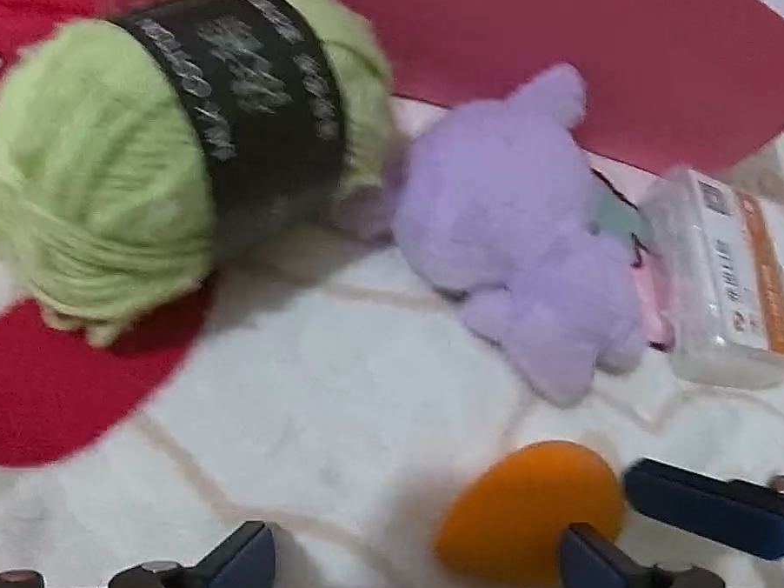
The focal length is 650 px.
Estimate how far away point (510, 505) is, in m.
0.164
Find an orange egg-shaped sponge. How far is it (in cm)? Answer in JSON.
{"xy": [504, 527], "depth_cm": 16.4}
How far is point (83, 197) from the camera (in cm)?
11.7
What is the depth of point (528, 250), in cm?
19.1
